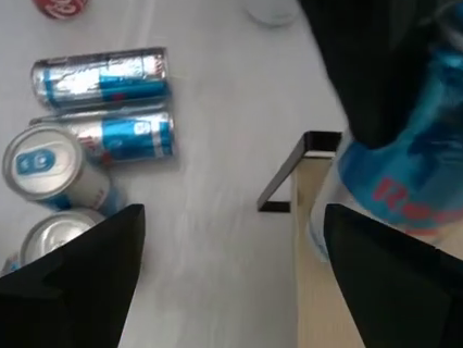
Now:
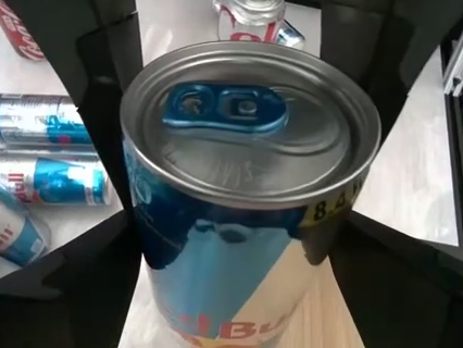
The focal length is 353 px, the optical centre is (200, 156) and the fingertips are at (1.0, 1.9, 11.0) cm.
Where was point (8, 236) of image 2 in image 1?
[100, 196]
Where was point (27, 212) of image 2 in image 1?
[107, 172]
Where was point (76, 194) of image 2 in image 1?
[145, 148]
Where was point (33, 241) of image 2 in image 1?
[115, 198]
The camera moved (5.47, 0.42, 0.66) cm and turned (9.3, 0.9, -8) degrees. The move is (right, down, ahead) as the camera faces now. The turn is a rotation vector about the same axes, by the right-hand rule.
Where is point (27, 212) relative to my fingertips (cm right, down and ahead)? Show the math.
Match in image 1: (107, 172)
Lens distortion: small
Without the rotation = (107, 172) rotated by (-9.3, -0.9, 8) degrees = (94, 216)
Parallax in x = 94 - 27 = 67 px
Pixels from centre = 94 - 200 = -106 px
Depth = (focal length * move right - pixels from centre * move ahead) / parallax = (353 * 5.47 - (-106) * 0.66) / 67 = (1930.91 - (-69.96)) / 67 = 2000.87 / 67 = 29.9 cm
Right of the camera = (x - centre x) * depth / focal length = (27 - 200) * 29.9 / 353 = -14.7 cm
Down from the camera = (y - centre y) * depth / focal length = (212 - 156) * 29.9 / 353 = 4.7 cm
From the fingertips = (right, down, depth) - fingertips = (-14.7, 4.7, 29.9) - (1.0, 1.9, 11.0) = (-15.7, 2.8, 18.9) cm
Between the fingers? no
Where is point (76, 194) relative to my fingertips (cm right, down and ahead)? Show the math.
Match in image 1: (145, 148)
Lens distortion: small
Without the rotation = (145, 148) rotated by (-9.3, -0.9, 8) degrees = (137, 197)
Parallax in x = 137 - 76 = 61 px
Pixels from centre = 137 - 200 = -63 px
Depth = (focal length * move right - pixels from centre * move ahead) / parallax = (353 * 5.47 - (-63) * 0.66) / 61 = (1930.91 - (-41.58)) / 61 = 1972.49 / 61 = 32.3 cm
Right of the camera = (x - centre x) * depth / focal length = (76 - 200) * 32.3 / 353 = -11.3 cm
Down from the camera = (y - centre y) * depth / focal length = (194 - 156) * 32.3 / 353 = 3.5 cm
From the fingertips = (right, down, depth) - fingertips = (-11.3, 3.5, 32.3) - (1.0, 1.9, 11.0) = (-12.3, 1.6, 21.3) cm
Between the fingers? no
